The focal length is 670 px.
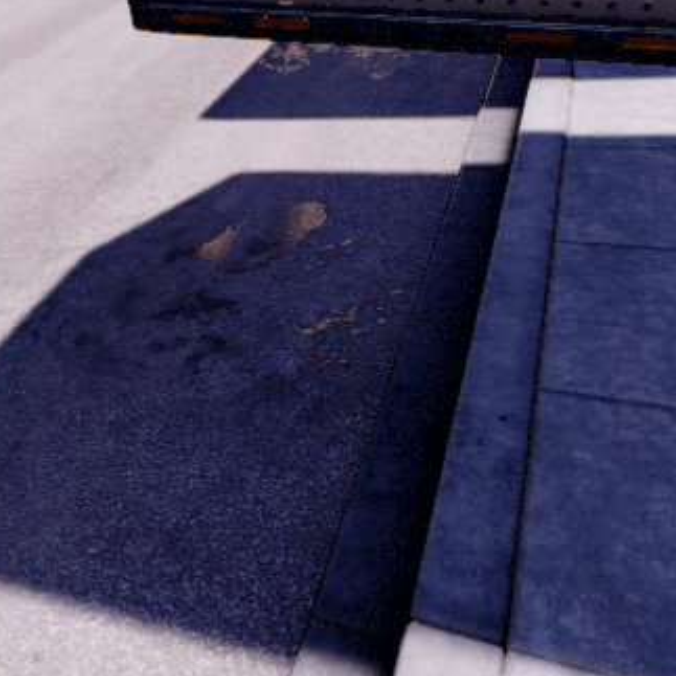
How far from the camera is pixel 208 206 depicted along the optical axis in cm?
541

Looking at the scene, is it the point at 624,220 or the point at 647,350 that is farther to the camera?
the point at 624,220

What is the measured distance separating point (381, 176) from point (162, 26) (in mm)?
2666

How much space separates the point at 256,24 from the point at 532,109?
3152mm

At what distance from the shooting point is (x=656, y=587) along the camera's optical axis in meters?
2.47

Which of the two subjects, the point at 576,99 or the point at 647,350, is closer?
the point at 647,350

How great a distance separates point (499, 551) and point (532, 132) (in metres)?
3.57

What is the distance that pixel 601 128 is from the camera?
5.14 m

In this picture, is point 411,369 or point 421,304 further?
point 421,304

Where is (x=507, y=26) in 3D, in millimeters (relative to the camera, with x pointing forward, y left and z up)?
(2718, -661, 1244)

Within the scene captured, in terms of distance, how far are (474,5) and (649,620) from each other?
7.76 ft

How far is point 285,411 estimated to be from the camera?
3609mm

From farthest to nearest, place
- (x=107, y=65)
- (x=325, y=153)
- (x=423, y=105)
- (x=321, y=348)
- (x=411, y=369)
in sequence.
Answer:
(x=107, y=65)
(x=423, y=105)
(x=325, y=153)
(x=321, y=348)
(x=411, y=369)

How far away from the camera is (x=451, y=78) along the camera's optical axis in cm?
690

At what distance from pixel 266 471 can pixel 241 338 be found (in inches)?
41.8

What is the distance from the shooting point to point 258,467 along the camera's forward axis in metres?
3.33

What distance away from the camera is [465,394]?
320 cm

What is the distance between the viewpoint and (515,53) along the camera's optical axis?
279 centimetres

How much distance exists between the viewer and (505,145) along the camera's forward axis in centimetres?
552

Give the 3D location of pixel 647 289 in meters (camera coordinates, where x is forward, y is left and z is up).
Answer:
(3.69, -1.61, 0.26)

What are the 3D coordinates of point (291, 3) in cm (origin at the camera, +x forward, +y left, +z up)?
(290, 21, 147)

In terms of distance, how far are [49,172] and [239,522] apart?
4625 millimetres

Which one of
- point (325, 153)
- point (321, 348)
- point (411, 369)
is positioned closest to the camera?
point (411, 369)
